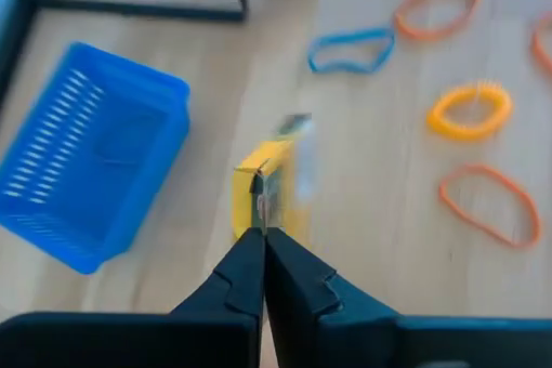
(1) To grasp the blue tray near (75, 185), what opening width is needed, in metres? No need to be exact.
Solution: I'd estimate 0.12 metres.
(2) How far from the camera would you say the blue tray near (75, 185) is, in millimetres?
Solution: 315 millimetres from the camera.
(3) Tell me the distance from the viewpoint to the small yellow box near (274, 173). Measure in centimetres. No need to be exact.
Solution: I'd say 12 centimetres.
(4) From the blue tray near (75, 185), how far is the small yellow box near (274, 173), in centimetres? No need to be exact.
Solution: About 25 centimetres apart.
